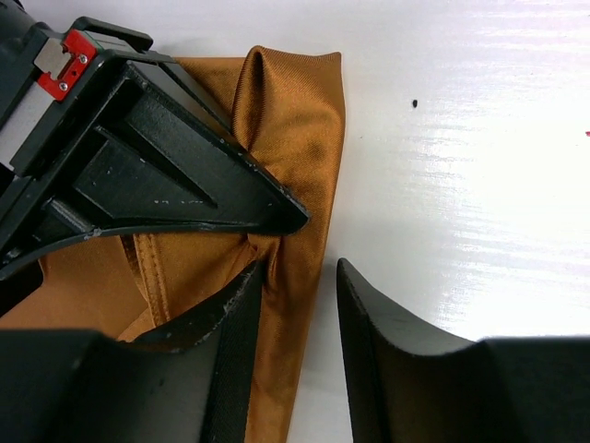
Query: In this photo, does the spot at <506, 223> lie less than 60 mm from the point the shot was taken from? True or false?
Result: False
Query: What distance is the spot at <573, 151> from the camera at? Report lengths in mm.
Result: 127 mm
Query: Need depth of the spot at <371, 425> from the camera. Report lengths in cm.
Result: 8 cm
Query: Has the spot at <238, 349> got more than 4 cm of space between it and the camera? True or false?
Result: True
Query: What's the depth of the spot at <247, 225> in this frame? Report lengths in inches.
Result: 5 in
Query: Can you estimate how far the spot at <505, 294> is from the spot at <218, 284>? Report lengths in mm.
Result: 117 mm
